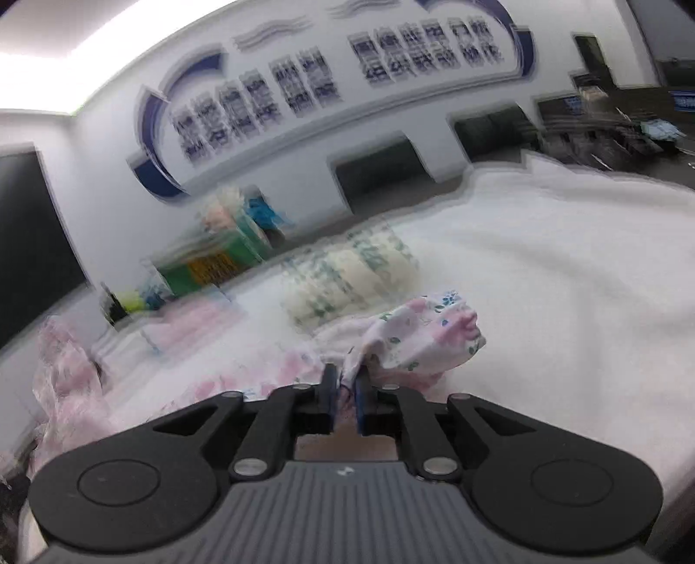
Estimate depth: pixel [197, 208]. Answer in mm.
about 2482mm
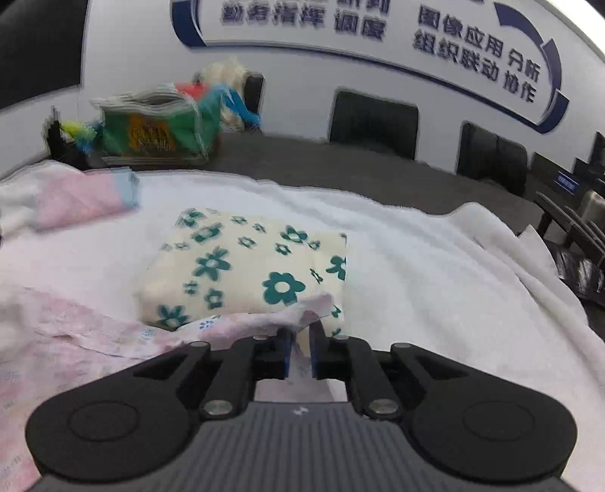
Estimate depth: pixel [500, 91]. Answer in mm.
about 1748mm
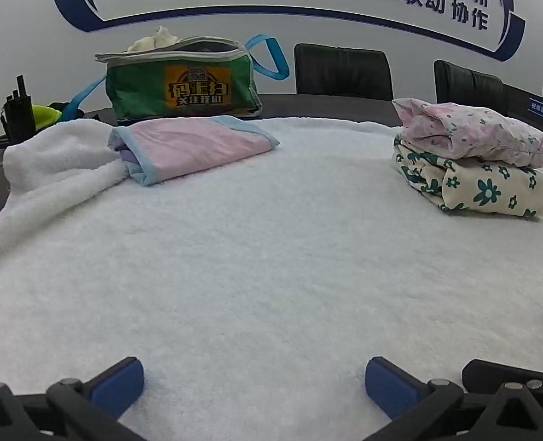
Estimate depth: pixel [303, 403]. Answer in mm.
about 127mm
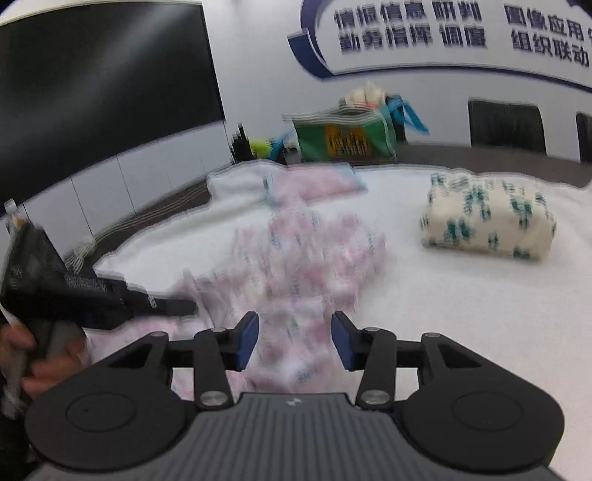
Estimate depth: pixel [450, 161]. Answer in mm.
about 611mm
